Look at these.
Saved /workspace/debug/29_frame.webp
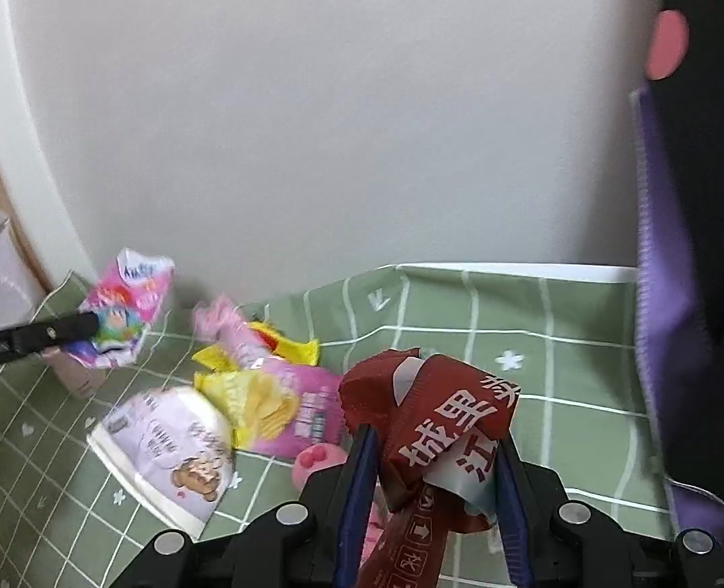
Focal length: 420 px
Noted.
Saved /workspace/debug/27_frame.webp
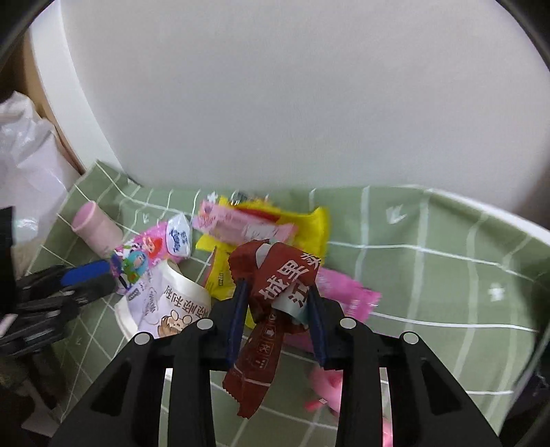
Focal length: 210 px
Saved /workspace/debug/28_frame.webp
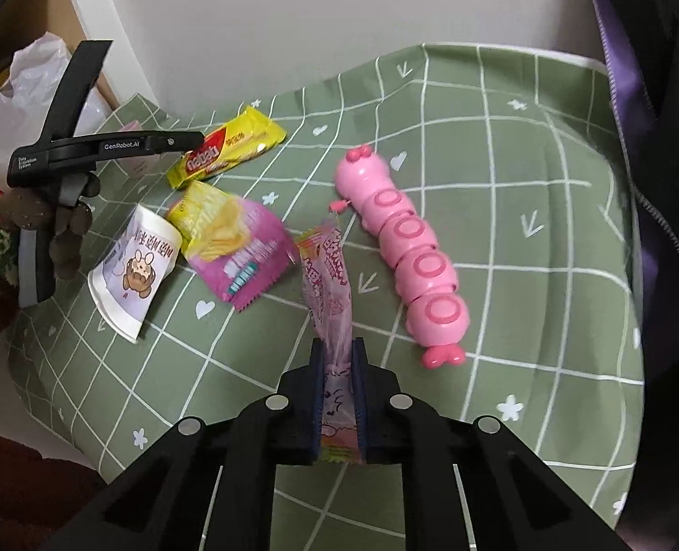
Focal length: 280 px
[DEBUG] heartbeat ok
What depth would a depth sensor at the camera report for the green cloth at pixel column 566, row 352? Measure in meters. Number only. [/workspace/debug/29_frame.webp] 0.216
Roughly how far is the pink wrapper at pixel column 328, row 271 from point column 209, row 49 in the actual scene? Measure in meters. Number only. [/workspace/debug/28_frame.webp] 0.338
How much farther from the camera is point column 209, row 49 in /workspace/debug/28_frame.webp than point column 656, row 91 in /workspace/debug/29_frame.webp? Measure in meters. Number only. 0.105
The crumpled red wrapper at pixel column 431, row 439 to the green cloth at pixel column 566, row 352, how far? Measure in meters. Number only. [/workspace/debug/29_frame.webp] 0.155
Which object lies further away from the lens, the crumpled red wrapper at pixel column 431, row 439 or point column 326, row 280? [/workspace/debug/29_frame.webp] point column 326, row 280
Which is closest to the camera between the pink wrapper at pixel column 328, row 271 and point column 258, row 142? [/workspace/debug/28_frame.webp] pink wrapper at pixel column 328, row 271
